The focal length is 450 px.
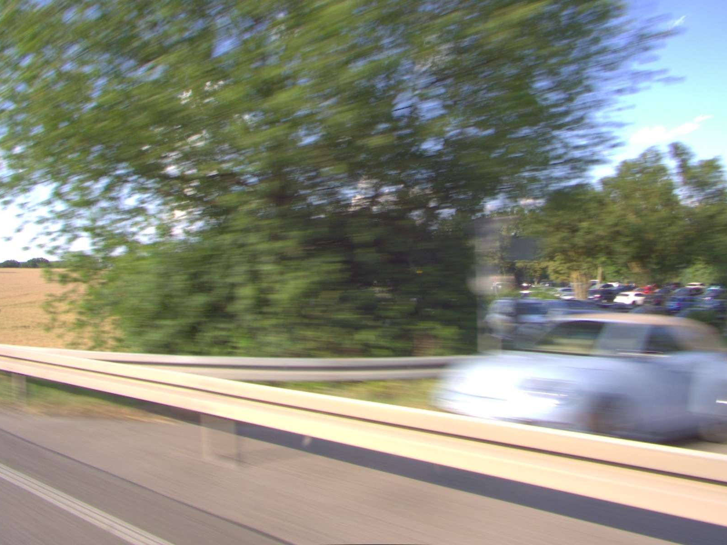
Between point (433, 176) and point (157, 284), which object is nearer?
point (157, 284)

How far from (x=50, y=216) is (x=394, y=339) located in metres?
8.89

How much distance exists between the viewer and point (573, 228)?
2948cm

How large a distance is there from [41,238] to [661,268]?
30.9 metres

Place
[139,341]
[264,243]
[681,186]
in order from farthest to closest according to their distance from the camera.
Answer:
[681,186] > [139,341] > [264,243]

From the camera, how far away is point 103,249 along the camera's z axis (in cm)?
1130

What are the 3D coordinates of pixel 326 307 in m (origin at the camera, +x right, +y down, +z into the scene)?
(-0.65, 0.58, 7.70)

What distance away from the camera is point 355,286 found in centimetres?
869

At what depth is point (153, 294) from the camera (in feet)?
26.4

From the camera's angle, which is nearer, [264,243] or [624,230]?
[264,243]

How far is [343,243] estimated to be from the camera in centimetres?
902

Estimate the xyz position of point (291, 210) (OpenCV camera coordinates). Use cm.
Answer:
(-121, -100, 755)

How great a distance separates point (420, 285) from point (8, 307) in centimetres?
5225

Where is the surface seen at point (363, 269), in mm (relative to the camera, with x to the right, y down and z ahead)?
(8, -53, 8350)

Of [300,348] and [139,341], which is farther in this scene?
[139,341]

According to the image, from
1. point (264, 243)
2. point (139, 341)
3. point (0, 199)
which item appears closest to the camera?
point (264, 243)

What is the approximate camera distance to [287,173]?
818 centimetres

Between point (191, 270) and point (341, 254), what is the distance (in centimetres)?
280

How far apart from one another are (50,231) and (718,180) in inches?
1231

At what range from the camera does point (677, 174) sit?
80.0ft

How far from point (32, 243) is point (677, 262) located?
3002 cm

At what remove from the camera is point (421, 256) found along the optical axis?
8.82m

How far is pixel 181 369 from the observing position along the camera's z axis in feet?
20.5
